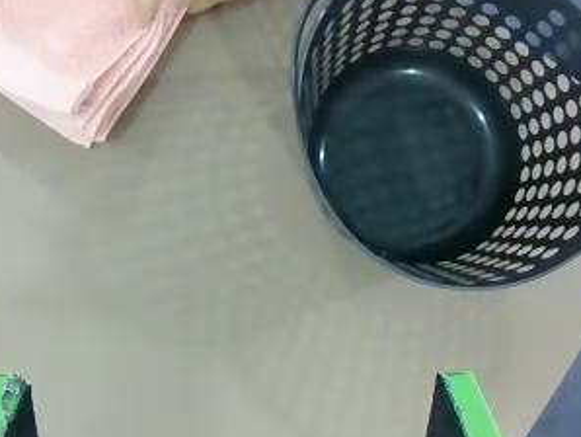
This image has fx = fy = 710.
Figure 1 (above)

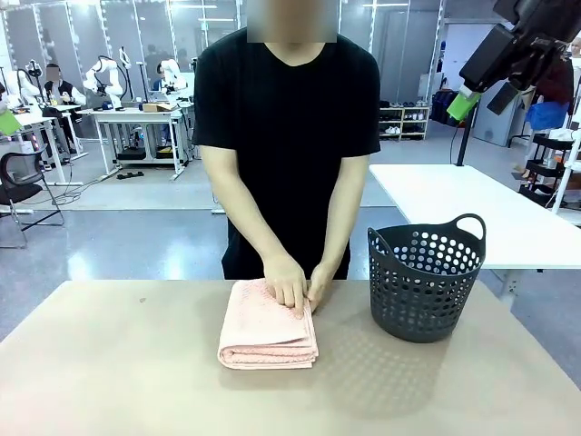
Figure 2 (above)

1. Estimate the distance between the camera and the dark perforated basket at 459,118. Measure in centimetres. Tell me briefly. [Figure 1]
That's 67.7 cm.
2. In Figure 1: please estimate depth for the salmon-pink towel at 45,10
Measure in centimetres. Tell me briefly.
The camera is 59.8 cm from the salmon-pink towel at 45,10.
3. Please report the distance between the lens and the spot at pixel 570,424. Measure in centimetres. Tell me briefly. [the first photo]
That's 157.6 cm.
